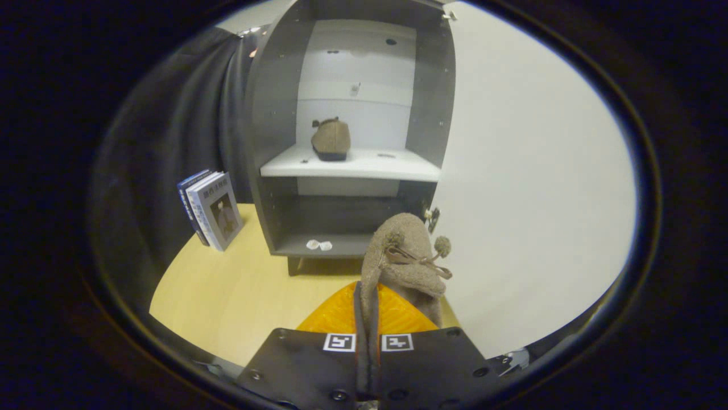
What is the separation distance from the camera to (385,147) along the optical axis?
529 millimetres

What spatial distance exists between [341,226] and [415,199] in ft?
0.657

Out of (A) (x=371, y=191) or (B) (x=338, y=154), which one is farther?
(A) (x=371, y=191)

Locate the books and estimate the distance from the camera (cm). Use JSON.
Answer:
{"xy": [211, 209], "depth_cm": 39.3}

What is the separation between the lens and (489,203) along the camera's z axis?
21.1 cm

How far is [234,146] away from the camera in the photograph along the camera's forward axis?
61.4 cm

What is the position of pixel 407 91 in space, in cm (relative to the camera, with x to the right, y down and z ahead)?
(11.5, -41.8, 44.0)

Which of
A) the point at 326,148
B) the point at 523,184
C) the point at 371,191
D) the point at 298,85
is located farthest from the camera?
the point at 371,191

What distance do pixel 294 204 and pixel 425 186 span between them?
0.360 m

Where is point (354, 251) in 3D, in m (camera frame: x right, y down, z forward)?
(-0.031, 0.094, 0.382)

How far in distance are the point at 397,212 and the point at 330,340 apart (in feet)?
1.615

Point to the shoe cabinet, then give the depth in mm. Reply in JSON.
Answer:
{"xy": [267, 114], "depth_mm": 254}

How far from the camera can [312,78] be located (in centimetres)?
38.5

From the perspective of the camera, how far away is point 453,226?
290 mm

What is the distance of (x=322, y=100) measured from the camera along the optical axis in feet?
1.428

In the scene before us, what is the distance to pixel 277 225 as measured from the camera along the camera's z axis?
0.370m

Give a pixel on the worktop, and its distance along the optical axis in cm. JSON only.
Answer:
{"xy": [244, 296], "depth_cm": 34.1}

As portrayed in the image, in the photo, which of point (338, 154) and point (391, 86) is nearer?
point (338, 154)

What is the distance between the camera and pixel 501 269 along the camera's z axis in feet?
0.610

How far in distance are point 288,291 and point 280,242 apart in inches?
5.76
